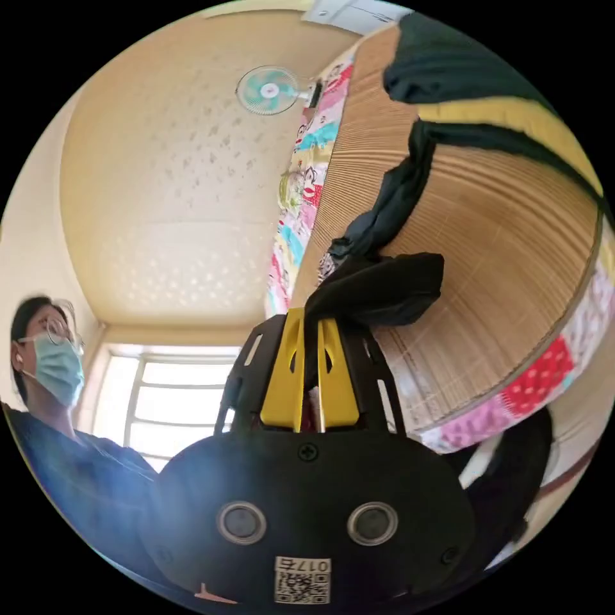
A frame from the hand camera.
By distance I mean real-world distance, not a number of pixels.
distance from the point at (242,156) to the point at (369,227) = 135 centimetres
camera depth of the point at (233,354) = 228 centimetres
nearer the camera, the point at (229,307) or the point at (184,227) = the point at (184,227)
Euclidean distance the point at (229,307) to the point at (308,225) = 164 centimetres
farther-by the point at (253,298) vs the point at (369,227) = 174 centimetres
which nearer the point at (308,225) or the point at (242,156) = the point at (308,225)
est. distance the point at (233,354) to the point at (184,227) = 167 centimetres
